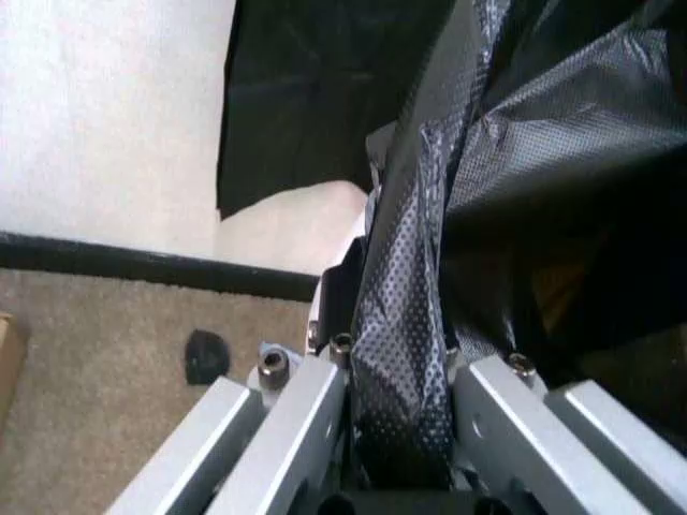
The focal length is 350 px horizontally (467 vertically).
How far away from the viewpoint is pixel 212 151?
0.372 meters

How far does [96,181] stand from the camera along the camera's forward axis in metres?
0.370

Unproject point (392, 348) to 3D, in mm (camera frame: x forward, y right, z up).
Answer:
(83, 12, -16)

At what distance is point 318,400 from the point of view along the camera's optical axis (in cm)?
7.4

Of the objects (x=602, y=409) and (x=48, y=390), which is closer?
(x=602, y=409)

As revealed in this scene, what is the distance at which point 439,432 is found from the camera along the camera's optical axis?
0.083 metres

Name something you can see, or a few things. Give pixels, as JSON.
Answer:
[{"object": "dotted black film", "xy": [403, 430]}]

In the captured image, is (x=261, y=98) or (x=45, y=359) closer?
(x=261, y=98)

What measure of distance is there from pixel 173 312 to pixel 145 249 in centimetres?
7.8

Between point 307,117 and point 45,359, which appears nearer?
point 307,117

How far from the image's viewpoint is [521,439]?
66 mm

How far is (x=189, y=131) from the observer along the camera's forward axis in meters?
0.347

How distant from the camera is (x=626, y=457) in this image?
0.064 meters

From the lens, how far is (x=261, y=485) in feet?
0.189

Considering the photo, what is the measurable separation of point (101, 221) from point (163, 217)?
71 millimetres

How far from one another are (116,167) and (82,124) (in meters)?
0.045

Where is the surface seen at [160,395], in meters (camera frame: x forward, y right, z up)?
(0.442, -0.232, -0.131)

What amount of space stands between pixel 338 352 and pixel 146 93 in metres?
0.312
